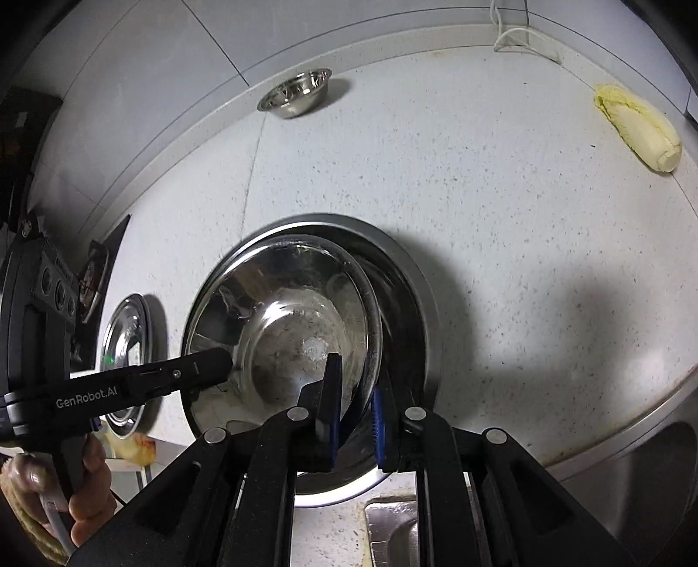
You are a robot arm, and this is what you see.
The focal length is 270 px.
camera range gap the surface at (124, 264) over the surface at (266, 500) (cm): 35.5
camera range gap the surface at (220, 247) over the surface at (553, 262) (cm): 12.3
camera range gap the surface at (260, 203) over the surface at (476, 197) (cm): 8.7
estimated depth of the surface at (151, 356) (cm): 23.2
